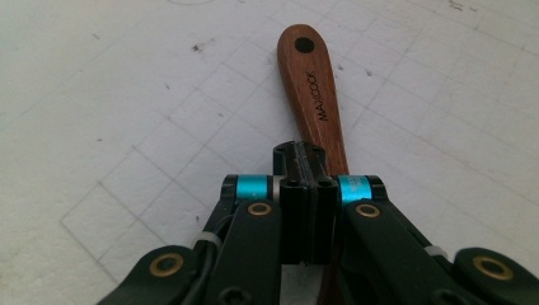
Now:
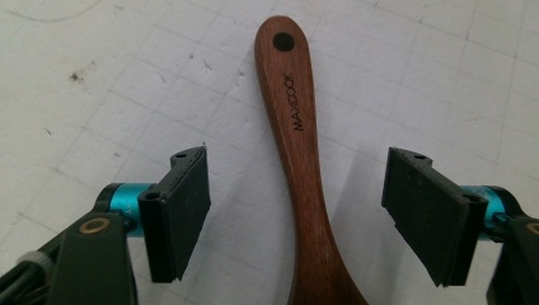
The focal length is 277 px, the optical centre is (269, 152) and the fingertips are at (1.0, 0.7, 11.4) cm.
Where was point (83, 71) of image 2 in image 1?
[203, 45]
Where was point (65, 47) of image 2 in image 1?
[192, 25]
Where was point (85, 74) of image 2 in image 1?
[205, 47]
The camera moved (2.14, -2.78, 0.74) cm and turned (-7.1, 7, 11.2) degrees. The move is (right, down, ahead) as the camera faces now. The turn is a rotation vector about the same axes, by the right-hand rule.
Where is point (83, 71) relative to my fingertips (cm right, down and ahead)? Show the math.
Same point in image 1: (203, 45)
Lens distortion: small
Corrected for the turn = (203, 45) rotated by (7.1, -7, -11.2) degrees = (136, 18)
Parallax in x = 136 - 83 = 53 px
Pixels from centre = 136 - 269 = -133 px
Depth = (focal length * move right - pixels from centre * move ahead) / parallax = (277 * 2.14 - (-133) * 0.74) / 53 = (592.78 - (-98.42)) / 53 = 691.2 / 53 = 13.0 cm
Right of the camera ~ -8.9 cm
Down from the camera ~ -3.8 cm
From the fingertips = (right, down, depth) - fingertips = (-8.9, -3.8, 13.0) - (1.0, 0.7, 11.4) = (-9.9, -4.5, 1.6) cm
If I closed now, would that point be between the fingertips? no
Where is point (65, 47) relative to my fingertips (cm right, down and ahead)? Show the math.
Same point in image 1: (192, 25)
Lens distortion: small
Corrected for the turn = (192, 25) rotated by (7.1, -7, -11.2) degrees = (117, -3)
Parallax in x = 117 - 65 = 52 px
Pixels from centre = 117 - 269 = -152 px
Depth = (focal length * move right - pixels from centre * move ahead) / parallax = (277 * 2.14 - (-152) * 0.74) / 52 = (592.78 - (-112.48)) / 52 = 705.26 / 52 = 13.6 cm
Right of the camera ~ -10.2 cm
Down from the camera ~ -5.2 cm
From the fingertips = (right, down, depth) - fingertips = (-10.2, -5.2, 13.6) - (1.0, 0.7, 11.4) = (-11.2, -5.9, 2.2) cm
If I closed now, would that point be between the fingertips? no
